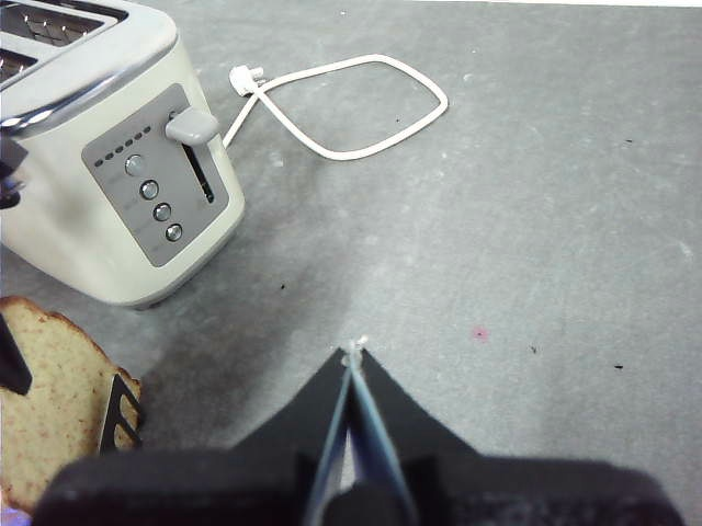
[request] Which way should the wrist camera pan, right or left, to push the toaster at <129, 196> out of the image soonest? Format: JSON
[reply] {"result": "right"}
[request] If I draw an arrow from the bread at <52, 424> to the gripper, does it point left or right? Format: JSON
[reply] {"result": "right"}
[request] If this picture were projected onto a screen, which side would the bread at <52, 424> be on for the audience in front: right or left? Format: JSON
[reply] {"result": "left"}
